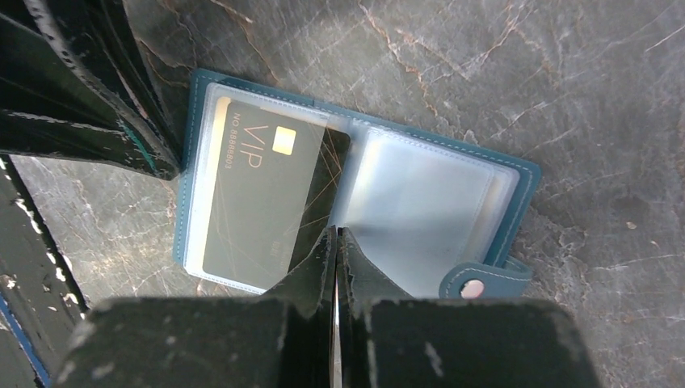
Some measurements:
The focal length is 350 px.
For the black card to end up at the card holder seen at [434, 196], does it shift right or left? Right.
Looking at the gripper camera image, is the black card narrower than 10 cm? Yes.
